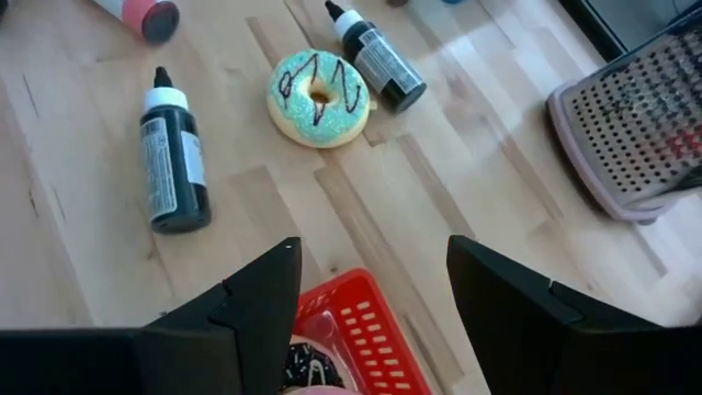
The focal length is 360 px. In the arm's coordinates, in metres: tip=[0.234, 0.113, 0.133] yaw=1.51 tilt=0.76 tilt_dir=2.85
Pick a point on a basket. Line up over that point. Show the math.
Basket: pixel (357, 328)
Spot straight below the gripper: (332, 289)
Offset right in the picture ~ 0.020 m
Offset up in the picture ~ -0.019 m
Picture right, in the arm's axes = (cos(yaw), sin(yaw)) = (cos(1.51), sin(1.51)) = (0.061, 0.998)
Picture up, in the arm's axes = (-sin(yaw), cos(yaw)) = (-0.998, 0.061)
Move = offset right * picture right + offset up * picture up = 0.020 * (0.061, 0.998) + (-0.019) * (-0.998, 0.061) = (0.020, 0.019) m
Goal = tip + move = (0.234, 0.113) + (0.020, 0.019) = (0.254, 0.132) m
Length of the move = sqrt(0.020**2 + 0.019**2) = 0.028 m
Already lined up (within 0.02 m)? 0.028 >= 0.02, so no
